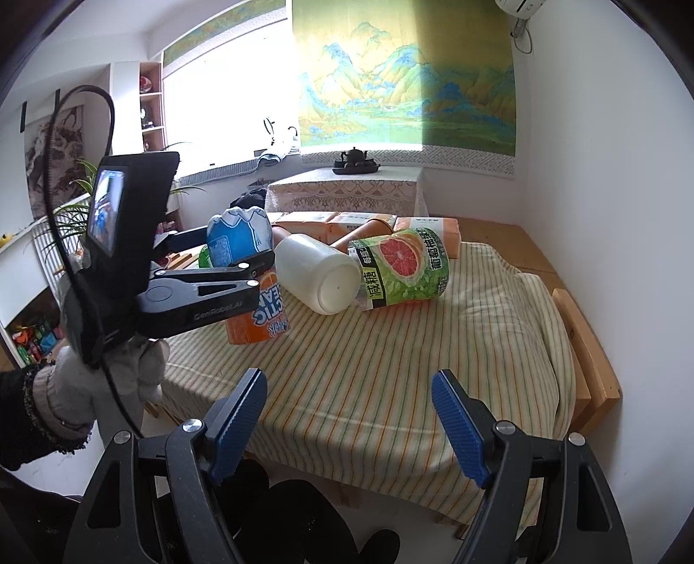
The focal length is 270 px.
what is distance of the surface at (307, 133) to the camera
5.2 feet.
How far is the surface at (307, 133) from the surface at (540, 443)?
6.5 feet.
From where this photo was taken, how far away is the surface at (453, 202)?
5.2 feet.
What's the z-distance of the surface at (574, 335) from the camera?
0.9 feet.
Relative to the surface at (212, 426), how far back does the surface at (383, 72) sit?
3.7 feet.
